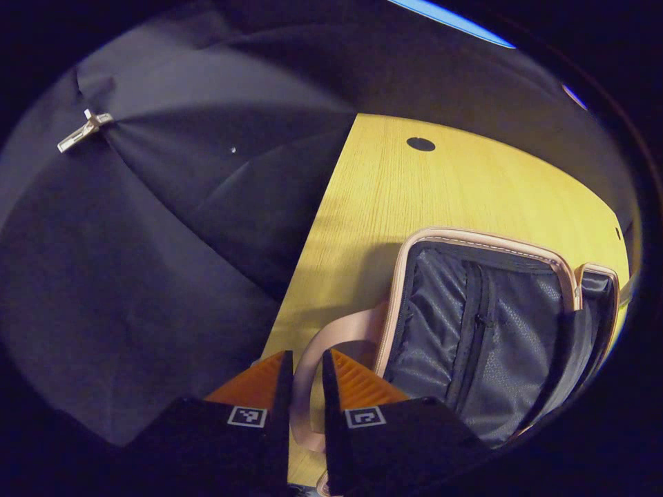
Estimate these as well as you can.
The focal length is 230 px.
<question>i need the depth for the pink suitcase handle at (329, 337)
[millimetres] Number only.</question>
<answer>143</answer>
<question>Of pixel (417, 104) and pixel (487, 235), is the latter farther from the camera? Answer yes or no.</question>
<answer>No</answer>
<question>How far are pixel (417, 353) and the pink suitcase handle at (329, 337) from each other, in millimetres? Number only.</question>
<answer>77</answer>
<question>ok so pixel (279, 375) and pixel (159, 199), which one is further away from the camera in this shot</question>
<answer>pixel (159, 199)</answer>
